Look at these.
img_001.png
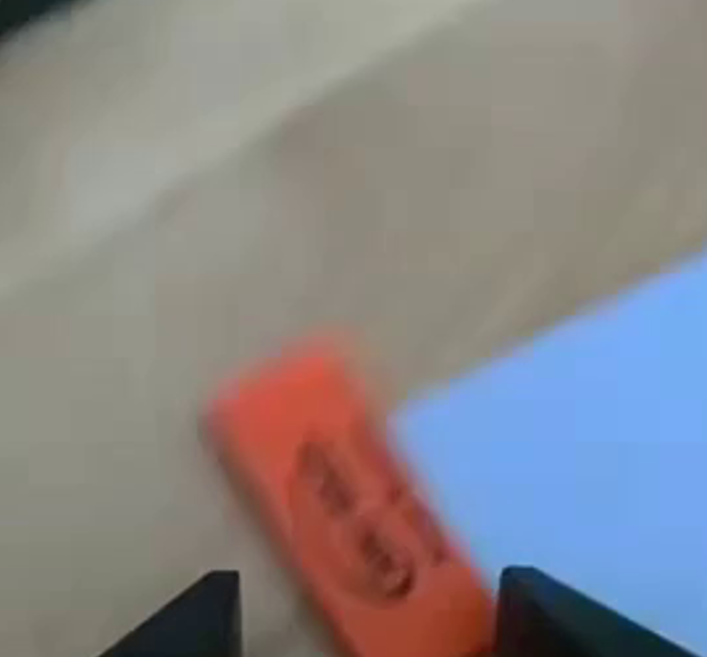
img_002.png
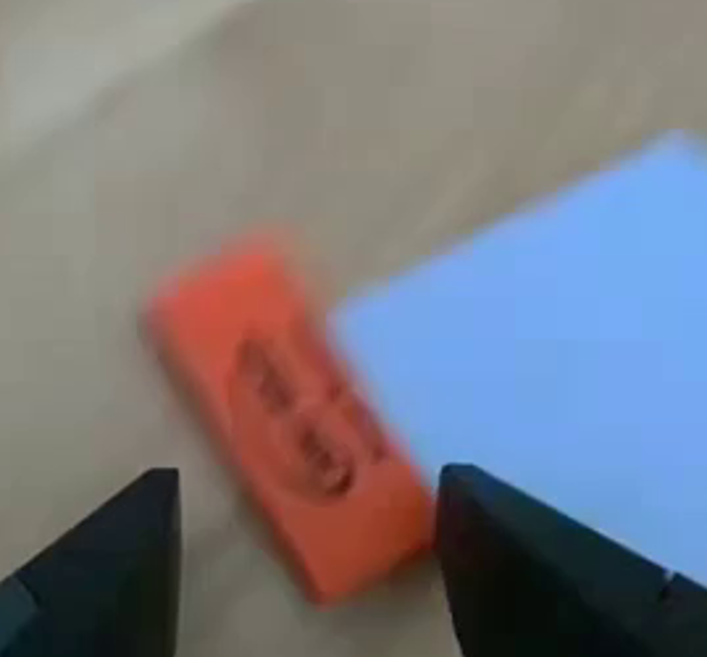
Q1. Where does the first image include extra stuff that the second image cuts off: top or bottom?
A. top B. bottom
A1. A.

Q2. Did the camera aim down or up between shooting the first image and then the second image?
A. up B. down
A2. B.

